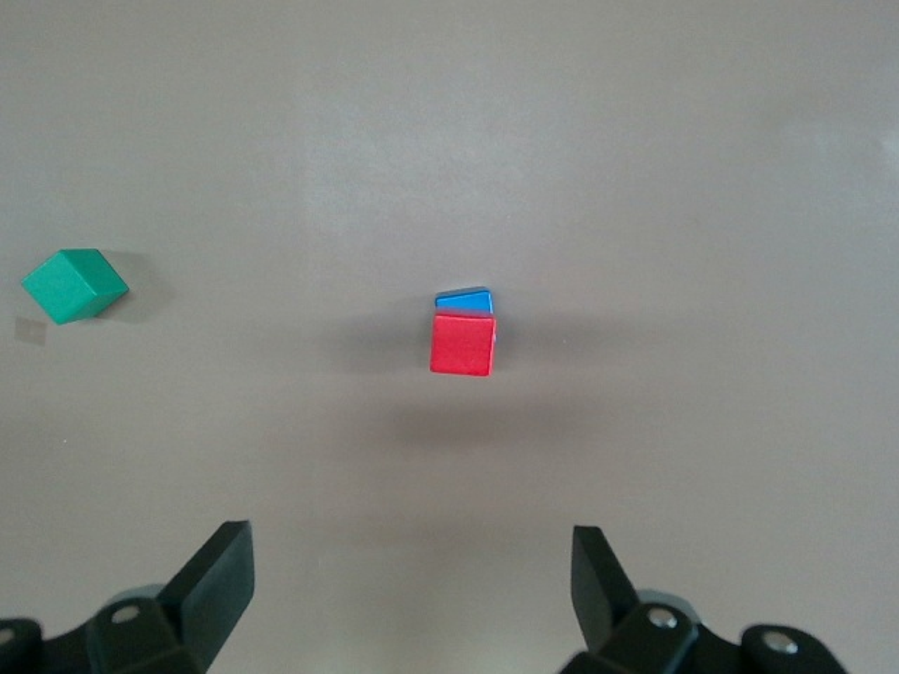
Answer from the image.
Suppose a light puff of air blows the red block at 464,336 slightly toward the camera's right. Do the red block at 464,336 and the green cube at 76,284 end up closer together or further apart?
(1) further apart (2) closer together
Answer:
(1)
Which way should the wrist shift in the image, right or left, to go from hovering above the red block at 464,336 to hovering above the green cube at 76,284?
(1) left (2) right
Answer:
(1)
